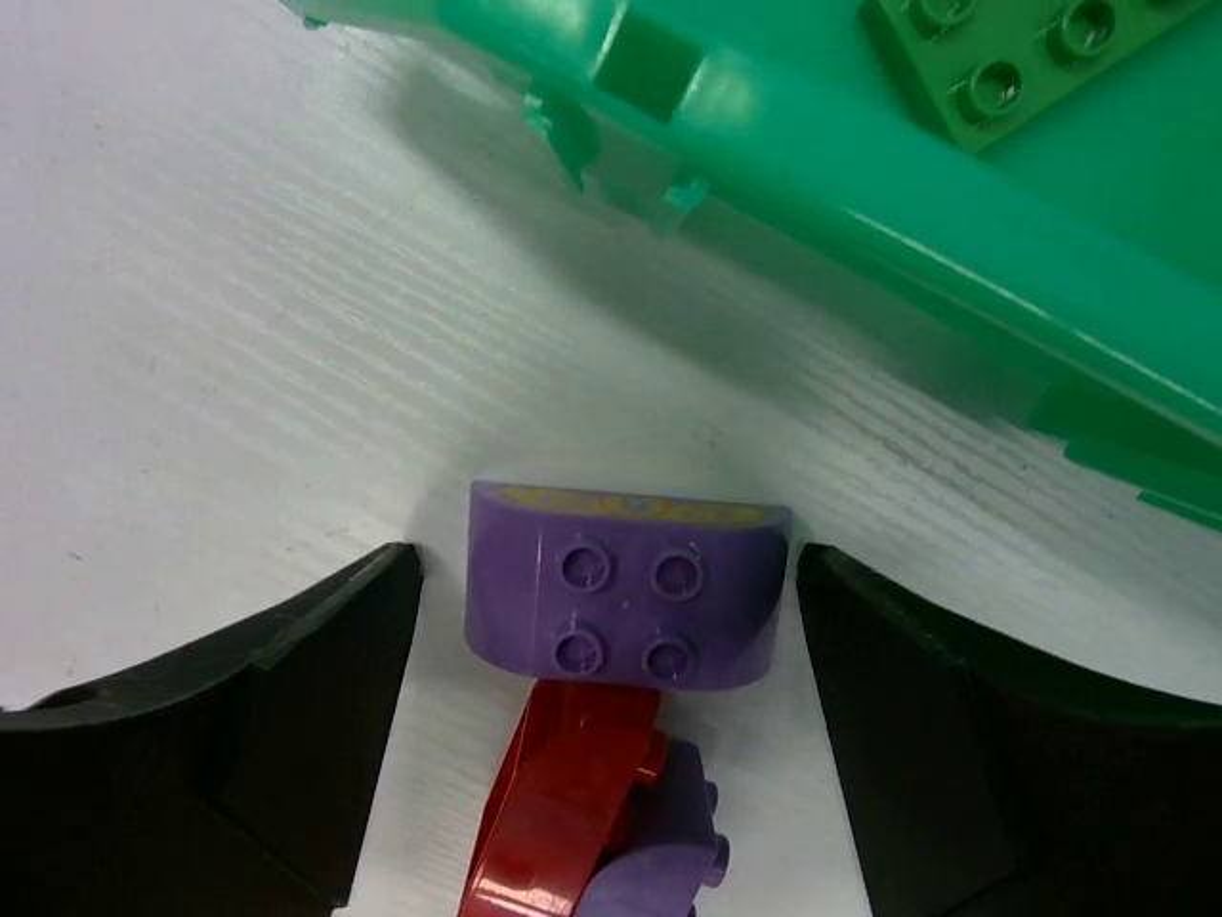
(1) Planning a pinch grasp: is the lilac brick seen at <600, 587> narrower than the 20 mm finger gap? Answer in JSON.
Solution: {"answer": false}
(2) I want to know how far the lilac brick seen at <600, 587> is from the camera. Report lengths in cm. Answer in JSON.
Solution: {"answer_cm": 13}
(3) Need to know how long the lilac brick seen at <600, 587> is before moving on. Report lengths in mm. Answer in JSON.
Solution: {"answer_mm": 58}
